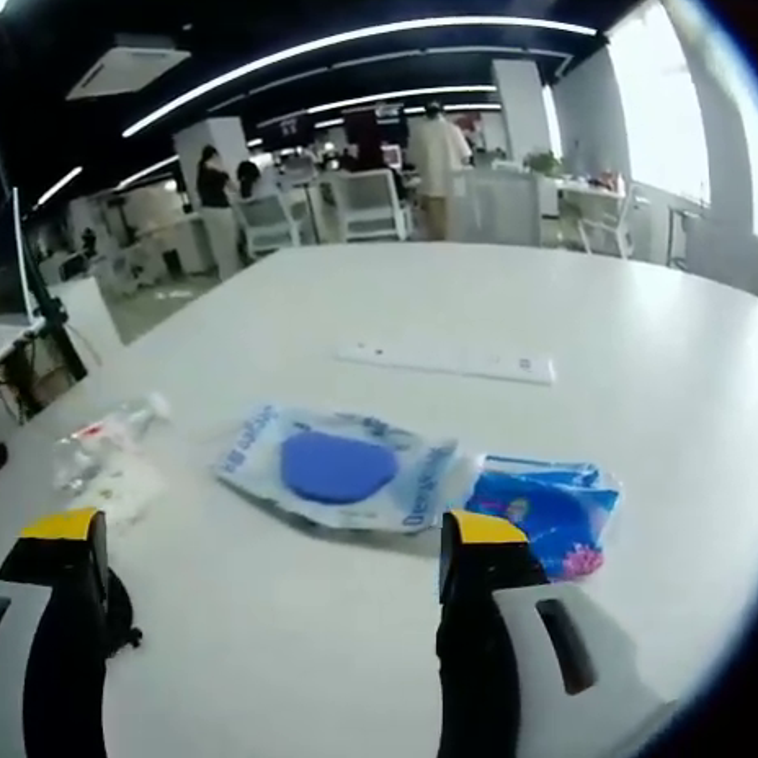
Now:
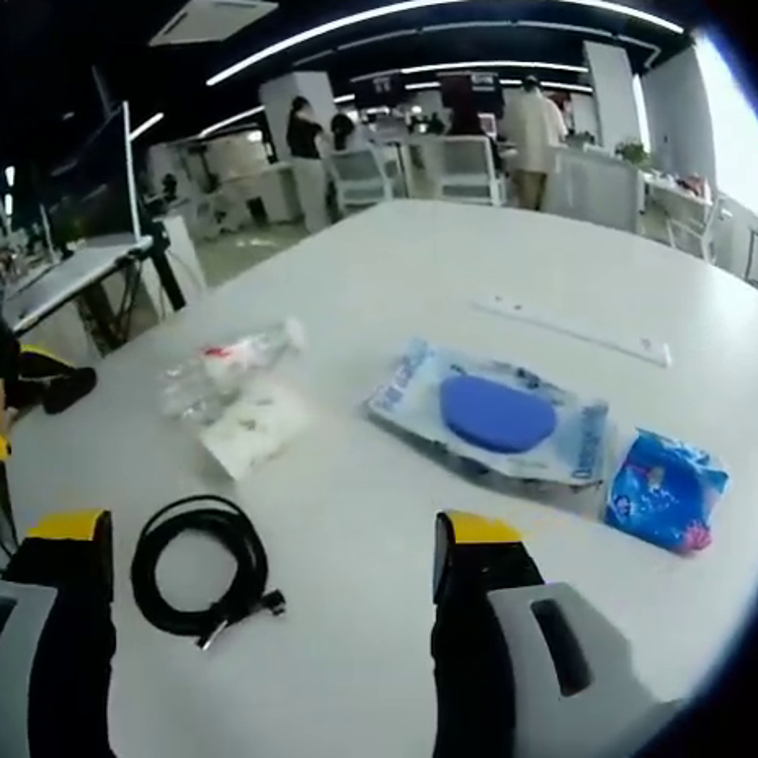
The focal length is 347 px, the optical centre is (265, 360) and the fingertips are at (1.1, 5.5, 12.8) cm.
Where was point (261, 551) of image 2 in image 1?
[126, 598]
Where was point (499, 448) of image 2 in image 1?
[334, 500]
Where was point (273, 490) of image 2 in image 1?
[137, 548]
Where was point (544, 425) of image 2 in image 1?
[384, 472]
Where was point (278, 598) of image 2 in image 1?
[137, 634]
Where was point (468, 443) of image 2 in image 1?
[302, 499]
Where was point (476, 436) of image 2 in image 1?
[310, 492]
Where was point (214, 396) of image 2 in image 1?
[85, 469]
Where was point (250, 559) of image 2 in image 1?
[117, 605]
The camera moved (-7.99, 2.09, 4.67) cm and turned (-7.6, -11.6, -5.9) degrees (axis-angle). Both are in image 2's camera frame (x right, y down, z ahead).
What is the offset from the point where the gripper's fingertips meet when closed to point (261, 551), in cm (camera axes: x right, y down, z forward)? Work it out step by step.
Match in image 1: (126, 598)
Lens distortion: too large to triangulate
Depth ~ 20.6 cm
Right of the camera ~ -0.3 cm
Down from the camera ~ 12.8 cm
From the fingertips = (right, down, depth) - fingertips = (-0.3, 12.8, 20.6) - (1.1, 5.5, 12.8) = (-1.4, 7.3, 7.8) cm
Between the fingers? no
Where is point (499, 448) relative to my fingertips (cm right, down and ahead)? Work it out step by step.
Match in image 1: (334, 500)
Lens distortion: too large to triangulate
Depth ~ 21.1 cm
Right of the camera ~ 17.5 cm
Down from the camera ~ 6.6 cm
From the fingertips = (right, down, depth) - fingertips = (17.5, 6.6, 21.1) - (1.1, 5.5, 12.8) = (16.4, 1.1, 8.3) cm
Between the fingers? no
